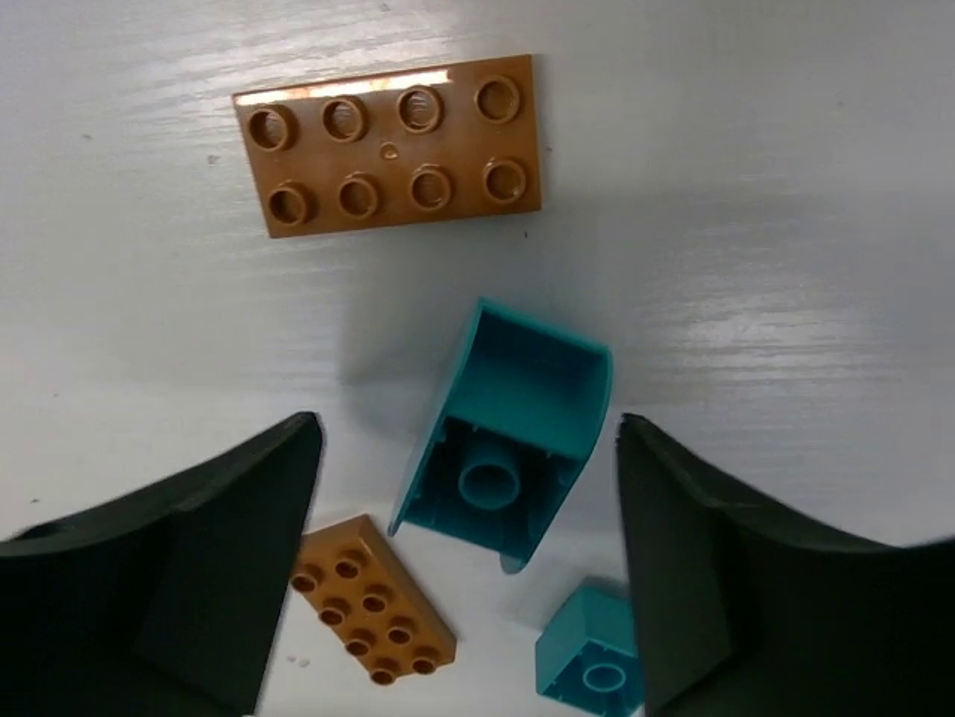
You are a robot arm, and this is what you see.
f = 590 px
Using top-left origin pixel coordinates, which of the large orange plate lego @ [433, 142] or the small teal lego @ [502, 454] has the minimum vertical coordinate?
(a) the large orange plate lego (b) the small teal lego
a
Reading the photo row by row from the top, which of the small teal lego @ [502, 454] or the large orange plate lego @ [433, 142] would you reach first?
(a) the large orange plate lego (b) the small teal lego
a
